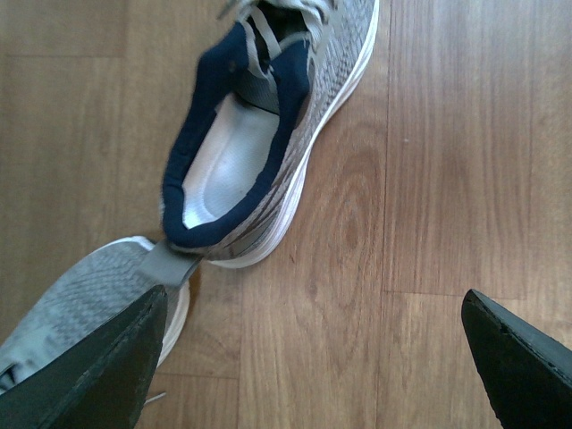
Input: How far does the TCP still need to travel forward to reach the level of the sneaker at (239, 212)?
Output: ~69 mm.
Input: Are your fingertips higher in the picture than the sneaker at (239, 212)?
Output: No.
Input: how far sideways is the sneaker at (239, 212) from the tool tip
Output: 30 mm left.
